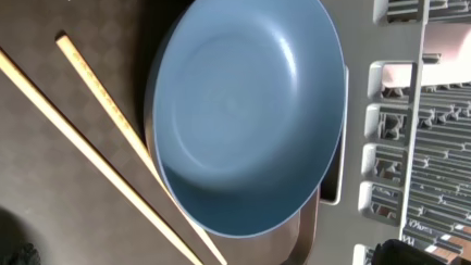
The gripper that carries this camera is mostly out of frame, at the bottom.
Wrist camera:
What planar move lines the claw up with the chopstick at <12, 72>, no forward motion?
Options: 11.0 cm right / 1.6 cm up | 11.0 cm left / 1.6 cm up
11.0 cm left / 1.6 cm up
In the approach direction, what's the distance between the fingertips and the chopstick at <12, 72>?
Options: 12.6 cm | 26.7 cm
12.6 cm
